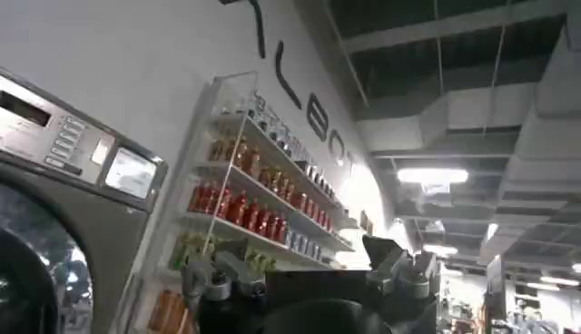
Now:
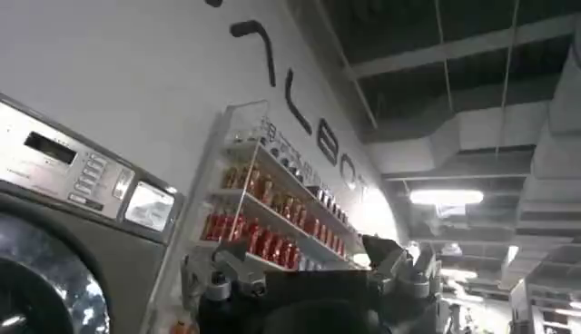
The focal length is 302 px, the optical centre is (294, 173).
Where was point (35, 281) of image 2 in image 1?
[16, 246]
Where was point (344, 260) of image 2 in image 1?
[330, 235]
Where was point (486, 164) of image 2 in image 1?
[472, 144]
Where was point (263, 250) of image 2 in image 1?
[250, 223]
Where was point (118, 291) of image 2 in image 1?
[101, 256]
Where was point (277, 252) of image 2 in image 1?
[264, 224]
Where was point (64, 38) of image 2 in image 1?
out of view
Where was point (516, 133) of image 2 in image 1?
[504, 114]
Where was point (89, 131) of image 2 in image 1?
[69, 97]
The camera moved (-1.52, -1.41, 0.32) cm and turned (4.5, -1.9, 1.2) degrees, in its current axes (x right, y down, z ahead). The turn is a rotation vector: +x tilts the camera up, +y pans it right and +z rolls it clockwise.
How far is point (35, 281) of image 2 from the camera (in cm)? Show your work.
In image 1: (16, 246)
Lens distortion: small
Without the rotation = (16, 246) rotated by (-4.5, 1.9, -1.2) degrees = (30, 275)
Parallax in y = 275 - 281 = -6 px, too small to triangulate
Depth ≈ 48.8 cm
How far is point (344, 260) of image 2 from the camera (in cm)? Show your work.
In image 1: (330, 235)
Lens distortion: small
Without the rotation = (330, 235) rotated by (-4.5, 1.9, -1.2) degrees = (343, 260)
Parallax in x = 343 - 344 = -1 px, too small to triangulate
Depth ≈ 313.1 cm
